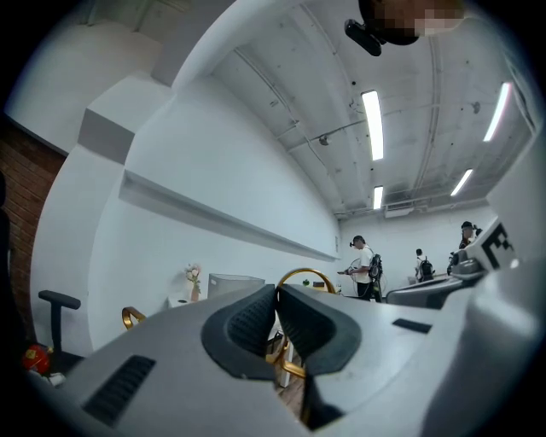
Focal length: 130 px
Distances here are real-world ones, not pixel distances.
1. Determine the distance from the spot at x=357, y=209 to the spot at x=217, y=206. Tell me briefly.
About 4.76 meters.
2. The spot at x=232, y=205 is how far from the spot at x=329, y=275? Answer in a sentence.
I'd say 3.73 meters.
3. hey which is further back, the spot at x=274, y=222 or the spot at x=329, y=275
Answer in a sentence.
I'd go with the spot at x=329, y=275.
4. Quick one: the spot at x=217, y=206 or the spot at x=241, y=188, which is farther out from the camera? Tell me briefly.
The spot at x=241, y=188.
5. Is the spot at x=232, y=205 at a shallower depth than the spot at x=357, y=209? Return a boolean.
True
